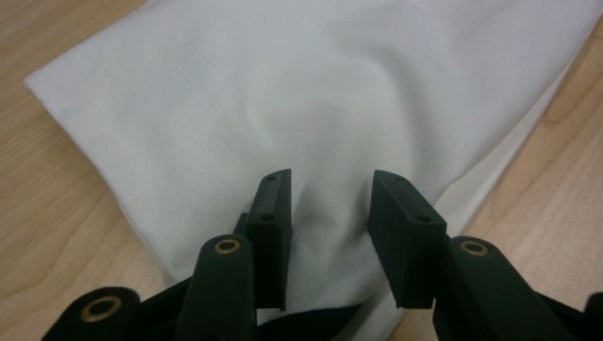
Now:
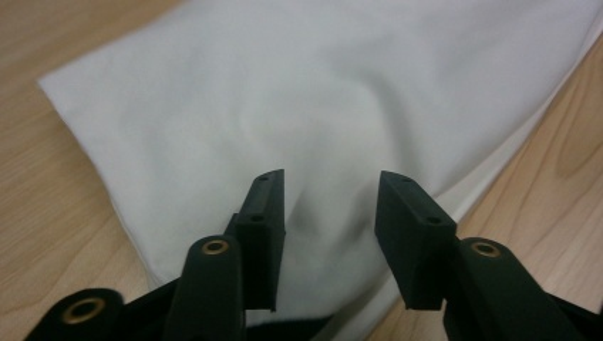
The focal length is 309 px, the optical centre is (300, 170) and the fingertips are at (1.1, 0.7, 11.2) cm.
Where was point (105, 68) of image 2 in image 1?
[95, 62]
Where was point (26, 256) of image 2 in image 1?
[23, 241]
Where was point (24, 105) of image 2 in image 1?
[4, 94]
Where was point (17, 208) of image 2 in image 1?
[9, 195]
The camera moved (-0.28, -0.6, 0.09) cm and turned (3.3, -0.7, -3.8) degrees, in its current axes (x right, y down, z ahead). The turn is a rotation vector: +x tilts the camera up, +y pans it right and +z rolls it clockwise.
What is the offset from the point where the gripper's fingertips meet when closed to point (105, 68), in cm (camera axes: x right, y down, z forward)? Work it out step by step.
Same point in image 1: (95, 62)
Lens distortion: small
With the camera's turn undone = (95, 62) rotated by (-3.3, 0.7, 3.8) degrees = (111, 70)
Parallax in x = 111 - 105 = 6 px, too small to triangulate
Depth by eye ≈ 15.8 cm
Right of the camera ≈ -10.1 cm
Down from the camera ≈ -5.3 cm
Offset = (right, down, depth) - fingertips = (-10.1, -5.3, 15.8) - (1.1, 0.7, 11.2) = (-11.2, -6.0, 4.6) cm
Would the fingertips close on that exact spot? no
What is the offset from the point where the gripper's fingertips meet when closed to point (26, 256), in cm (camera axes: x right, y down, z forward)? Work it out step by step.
Same point in image 1: (23, 241)
Lens distortion: small
With the camera's turn undone = (23, 241) rotated by (-3.3, 0.7, 3.8) degrees = (21, 241)
Parallax in y = 241 - 256 = -15 px
Pixels from centre = 241 - 170 = 71 px
Depth = (focal length × move down - pixels from centre × move ahead) / parallax = (309 × (-0.6) - 71 × 0.09) / (-15) = (-185.4 - 6.39) / (-15) = -191.79 / (-15) = 12.8 cm
Right of the camera ≈ -11.5 cm
Down from the camera ≈ 3.6 cm
Offset = (right, down, depth) - fingertips = (-11.5, 3.6, 12.8) - (1.1, 0.7, 11.2) = (-12.6, 2.9, 1.6) cm
Would the fingertips close on that exact spot? no
